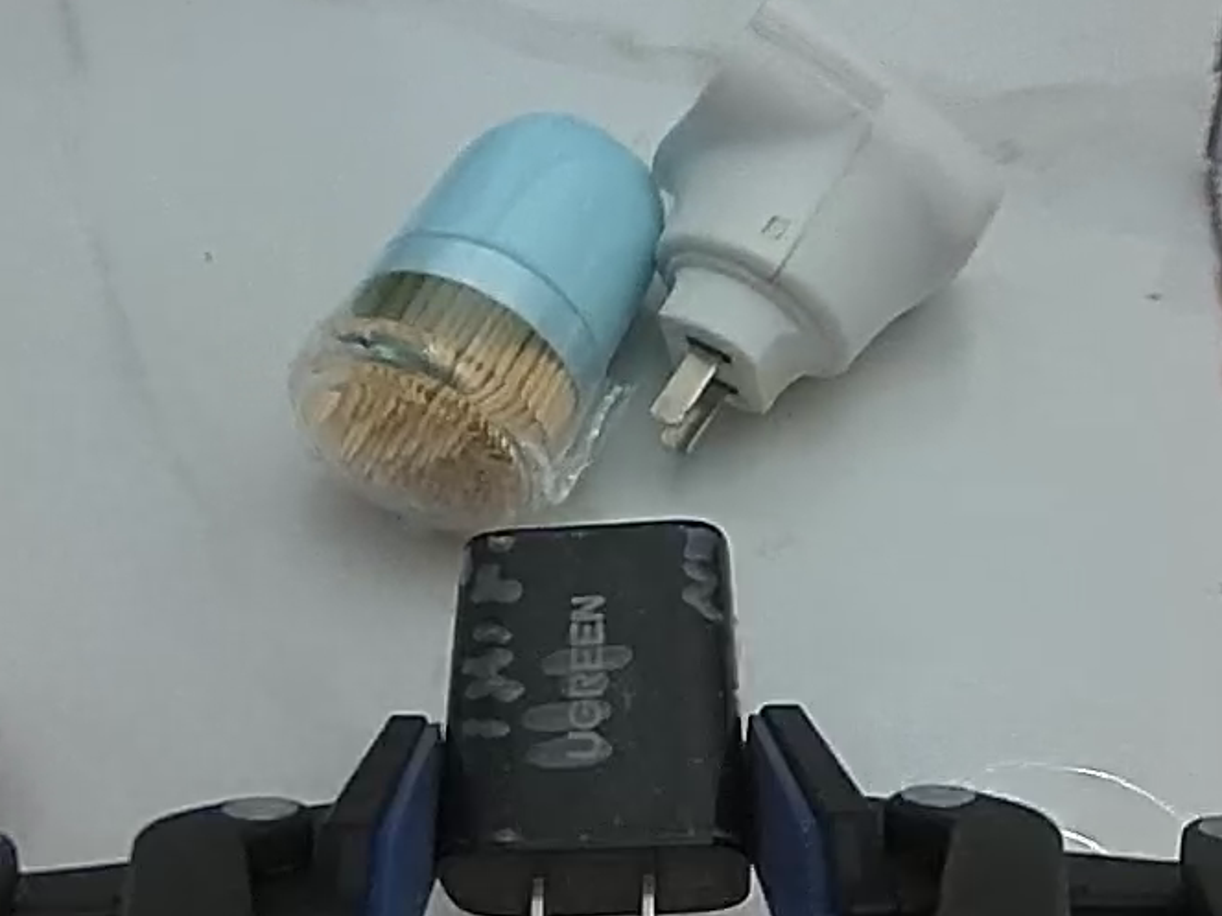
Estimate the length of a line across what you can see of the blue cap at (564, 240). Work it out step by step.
Real span: about 4.2 cm
Endpoints: (443, 174), (645, 285)
Span in pixels = sqrt((645 - 443)^2 + (285 - 174)^2) = 230 px
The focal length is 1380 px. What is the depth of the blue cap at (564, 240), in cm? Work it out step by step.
Depth = focal length * real span / span in pixels = 1380 * 4.2 / 230 = 25.2 cm
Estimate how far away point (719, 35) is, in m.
0.328
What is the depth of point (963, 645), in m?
0.227
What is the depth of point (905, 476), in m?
0.248
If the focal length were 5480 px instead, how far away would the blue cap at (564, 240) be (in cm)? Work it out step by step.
Depth = focal length * real span / span in pixels = 5480 * 4.2 / 230 = 100.1 cm
